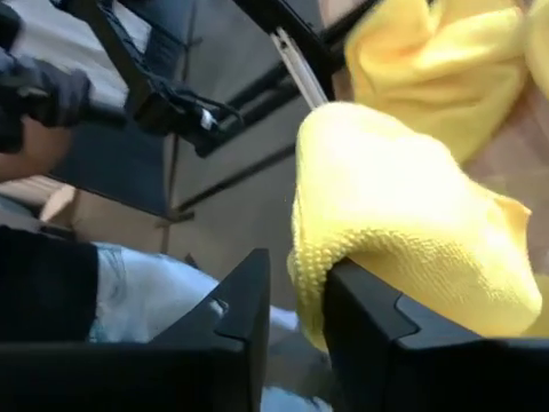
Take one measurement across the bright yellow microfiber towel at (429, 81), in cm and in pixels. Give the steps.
Actual size ≈ 17.0 cm
Edge pixels: (351, 81), (524, 81)
Size in the image = 524 − 351 = 173 px
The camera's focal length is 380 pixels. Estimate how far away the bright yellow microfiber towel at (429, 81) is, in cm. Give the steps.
Depth = focal length × actual size ÷ size in the image = 380 × 17.0 ÷ 173 = 37.3 cm
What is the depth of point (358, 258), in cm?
9.6
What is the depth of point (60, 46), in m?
2.566
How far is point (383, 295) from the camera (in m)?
0.074
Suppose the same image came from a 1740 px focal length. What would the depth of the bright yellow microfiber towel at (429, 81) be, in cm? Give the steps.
Depth = focal length × actual size ÷ size in the image = 1740 × 17.0 ÷ 173 = 171.0 cm
